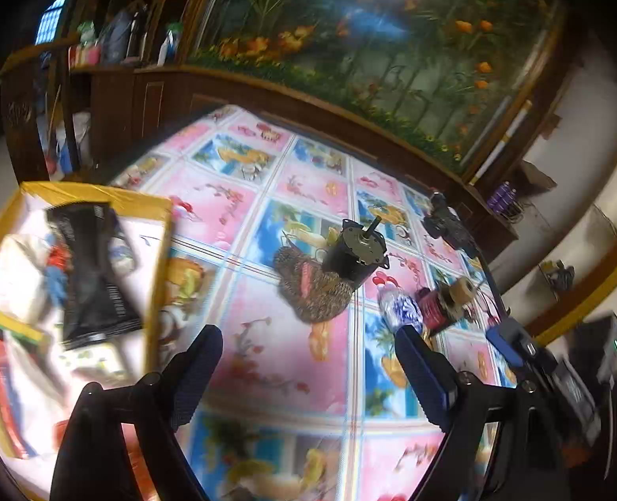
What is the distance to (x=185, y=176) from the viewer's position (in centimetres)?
31.3

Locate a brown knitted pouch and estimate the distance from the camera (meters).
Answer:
(315, 288), 0.228 meters

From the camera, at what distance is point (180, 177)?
30.8 cm

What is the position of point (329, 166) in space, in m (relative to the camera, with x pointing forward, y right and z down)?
(0.511, 0.045, -0.184)

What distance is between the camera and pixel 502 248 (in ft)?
4.536

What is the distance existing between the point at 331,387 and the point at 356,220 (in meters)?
0.277

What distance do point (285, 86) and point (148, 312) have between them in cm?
129.4

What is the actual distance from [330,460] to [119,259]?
10.28 inches

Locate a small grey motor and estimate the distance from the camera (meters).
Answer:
(356, 253), 0.258 meters

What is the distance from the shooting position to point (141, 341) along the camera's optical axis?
6.31 inches

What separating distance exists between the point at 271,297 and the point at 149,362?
0.143 m

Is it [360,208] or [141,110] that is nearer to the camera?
[360,208]

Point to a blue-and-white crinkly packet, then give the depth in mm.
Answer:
(401,311), 274 mm

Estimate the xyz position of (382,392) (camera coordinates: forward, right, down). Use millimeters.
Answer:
(219, 80, 150)

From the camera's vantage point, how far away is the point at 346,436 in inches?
6.85

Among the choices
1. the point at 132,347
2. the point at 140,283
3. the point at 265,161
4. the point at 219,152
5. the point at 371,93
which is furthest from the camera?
the point at 371,93

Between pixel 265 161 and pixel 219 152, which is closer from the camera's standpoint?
pixel 219 152

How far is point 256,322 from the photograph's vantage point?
22.4 centimetres

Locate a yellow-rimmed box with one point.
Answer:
[157, 246]

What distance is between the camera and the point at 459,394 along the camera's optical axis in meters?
0.058

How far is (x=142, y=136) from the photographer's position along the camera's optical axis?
43.70 inches
